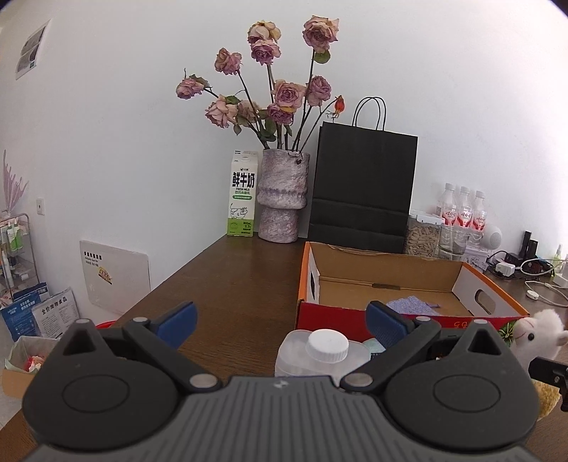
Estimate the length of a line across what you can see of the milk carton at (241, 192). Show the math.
True size ≈ 6.9 cm
Opposite edges: (229, 192), (255, 194)
Apparent size = √((255 - 229)² + (194 - 192)²) = 26 px
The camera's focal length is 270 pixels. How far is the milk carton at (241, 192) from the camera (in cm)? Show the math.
Distance from the camera = focal length · true size / apparent size = 270 · 6.9 / 26 = 71.7 cm
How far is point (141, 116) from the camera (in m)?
0.782
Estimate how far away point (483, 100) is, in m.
0.597
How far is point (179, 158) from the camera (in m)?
0.800
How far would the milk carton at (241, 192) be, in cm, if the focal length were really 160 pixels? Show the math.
Distance from the camera = focal length · true size / apparent size = 160 · 6.9 / 26 = 42.5 cm
